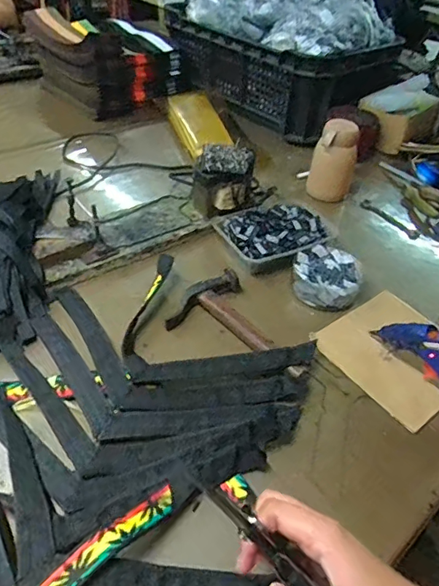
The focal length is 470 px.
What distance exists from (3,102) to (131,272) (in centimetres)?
89.3

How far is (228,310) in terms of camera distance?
1.948ft

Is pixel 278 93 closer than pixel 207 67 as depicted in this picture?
Yes

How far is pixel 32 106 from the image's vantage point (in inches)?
50.31

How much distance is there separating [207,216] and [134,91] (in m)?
0.556

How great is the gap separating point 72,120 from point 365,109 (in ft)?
2.383

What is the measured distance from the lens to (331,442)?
49.4cm

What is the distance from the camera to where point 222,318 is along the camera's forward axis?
596mm

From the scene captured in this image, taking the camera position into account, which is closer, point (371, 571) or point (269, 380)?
point (371, 571)

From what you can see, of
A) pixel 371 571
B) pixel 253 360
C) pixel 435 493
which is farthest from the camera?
pixel 253 360

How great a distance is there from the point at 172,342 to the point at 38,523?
0.241 meters

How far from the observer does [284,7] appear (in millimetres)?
1042

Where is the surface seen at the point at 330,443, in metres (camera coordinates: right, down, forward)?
(0.115, 0.155, 0.493)

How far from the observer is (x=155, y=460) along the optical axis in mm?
458

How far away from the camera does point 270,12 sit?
1046mm

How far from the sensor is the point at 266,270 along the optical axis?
66.4 centimetres

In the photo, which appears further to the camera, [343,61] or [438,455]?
[343,61]

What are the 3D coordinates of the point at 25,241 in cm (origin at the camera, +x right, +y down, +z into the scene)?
(-24.7, -6.6, 60.3)

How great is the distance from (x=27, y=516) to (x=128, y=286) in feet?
1.002

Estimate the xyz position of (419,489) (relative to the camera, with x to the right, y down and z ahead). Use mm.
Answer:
(195, 190, 463)

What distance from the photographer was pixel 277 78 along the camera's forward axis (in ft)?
3.280

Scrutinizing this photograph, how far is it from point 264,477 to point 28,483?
0.687 ft

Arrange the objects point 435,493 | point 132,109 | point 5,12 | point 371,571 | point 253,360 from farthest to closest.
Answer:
point 5,12, point 132,109, point 253,360, point 435,493, point 371,571
